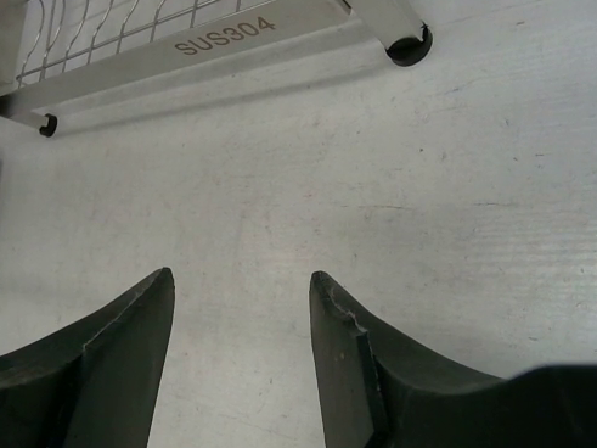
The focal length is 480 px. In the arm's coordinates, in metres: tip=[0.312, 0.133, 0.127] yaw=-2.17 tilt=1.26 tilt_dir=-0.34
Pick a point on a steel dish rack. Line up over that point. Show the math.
Steel dish rack: pixel (102, 10)
Where the gripper would land: (390, 313)
Gap right in the picture ≈ -0.262 m
Gap up in the picture ≈ 0.302 m
Picture right, in the arm's axes = (cos(yaw), sin(yaw)) = (cos(-2.17), sin(-2.17)) = (-0.564, -0.826)
Picture up, in the arm's axes = (-sin(yaw), cos(yaw)) = (0.826, -0.564)
Move = gap right × picture right + gap up × picture up = -0.262 × (-0.564, -0.826) + 0.302 × (0.826, -0.564) = (0.397, 0.046) m
Goal = tip + move = (0.312, 0.133) + (0.397, 0.046) = (0.709, 0.179) m
Distance to move = √(0.397² + 0.046²) = 0.400 m
Lined up already (within 0.02 m)? 0.400 ≥ 0.02, so no
